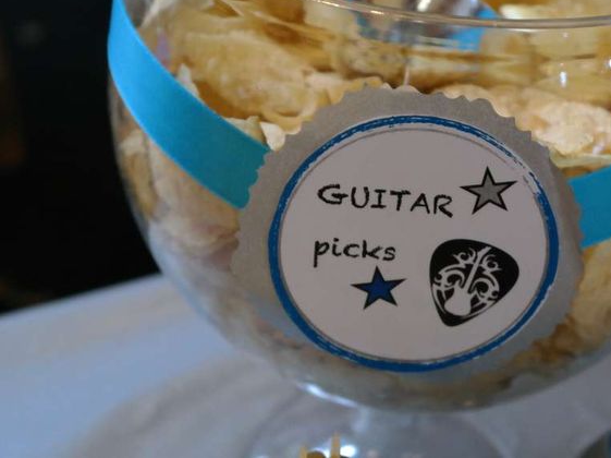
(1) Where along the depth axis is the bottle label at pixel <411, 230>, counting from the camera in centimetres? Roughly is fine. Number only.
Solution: 40
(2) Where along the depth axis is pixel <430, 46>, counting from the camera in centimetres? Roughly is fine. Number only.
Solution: 40
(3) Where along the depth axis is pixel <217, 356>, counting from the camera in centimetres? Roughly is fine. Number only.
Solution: 55
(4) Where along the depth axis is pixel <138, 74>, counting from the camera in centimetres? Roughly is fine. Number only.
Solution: 43
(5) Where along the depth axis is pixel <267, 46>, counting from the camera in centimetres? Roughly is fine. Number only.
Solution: 42
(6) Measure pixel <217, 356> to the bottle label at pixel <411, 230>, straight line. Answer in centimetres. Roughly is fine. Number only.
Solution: 17
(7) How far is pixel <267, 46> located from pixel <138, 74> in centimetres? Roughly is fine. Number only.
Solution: 4
